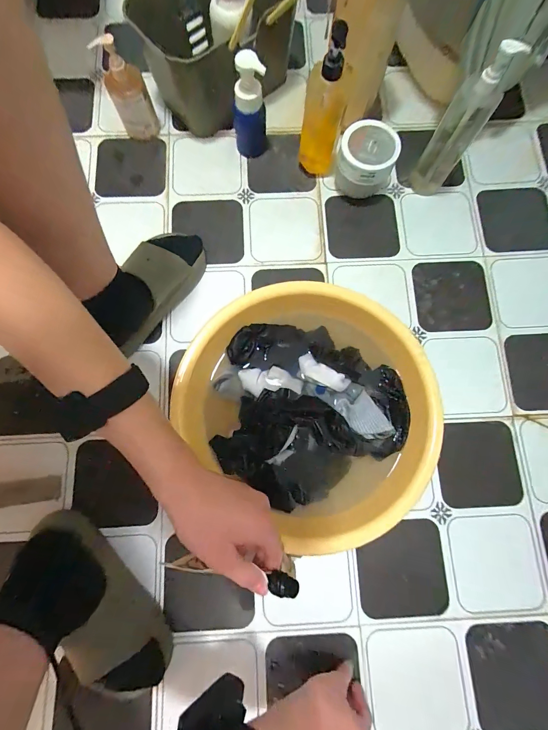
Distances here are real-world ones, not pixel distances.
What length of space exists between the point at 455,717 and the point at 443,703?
21mm

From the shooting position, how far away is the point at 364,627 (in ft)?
1.546

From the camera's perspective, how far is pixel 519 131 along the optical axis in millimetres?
631

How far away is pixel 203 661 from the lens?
45.5 cm

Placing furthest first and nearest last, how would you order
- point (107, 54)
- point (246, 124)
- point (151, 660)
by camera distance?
point (246, 124) → point (107, 54) → point (151, 660)

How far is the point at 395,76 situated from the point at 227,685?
1.089 m

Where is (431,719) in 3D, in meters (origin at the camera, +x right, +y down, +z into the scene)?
(0.224, 0.504, 0.447)

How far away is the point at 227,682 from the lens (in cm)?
34.3

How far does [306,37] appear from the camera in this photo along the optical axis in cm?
78.9

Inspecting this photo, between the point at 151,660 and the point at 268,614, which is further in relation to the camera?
the point at 268,614

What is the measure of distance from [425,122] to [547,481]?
0.703 meters

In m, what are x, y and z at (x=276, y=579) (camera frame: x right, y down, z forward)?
(0.002, 0.202, 0.296)

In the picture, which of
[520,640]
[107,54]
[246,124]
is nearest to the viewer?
[520,640]

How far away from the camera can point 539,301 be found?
2.181 feet

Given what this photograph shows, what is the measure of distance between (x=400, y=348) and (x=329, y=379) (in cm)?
10.9

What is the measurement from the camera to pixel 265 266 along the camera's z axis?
58.7 centimetres

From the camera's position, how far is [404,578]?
1.649 feet

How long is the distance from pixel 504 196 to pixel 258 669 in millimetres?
928

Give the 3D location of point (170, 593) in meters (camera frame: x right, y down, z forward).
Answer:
(-0.175, 0.387, 0.531)

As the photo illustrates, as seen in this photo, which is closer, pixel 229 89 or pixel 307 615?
pixel 307 615

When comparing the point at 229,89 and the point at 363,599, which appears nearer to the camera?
the point at 363,599

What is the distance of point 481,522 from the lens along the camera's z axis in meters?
0.506

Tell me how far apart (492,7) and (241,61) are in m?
0.387
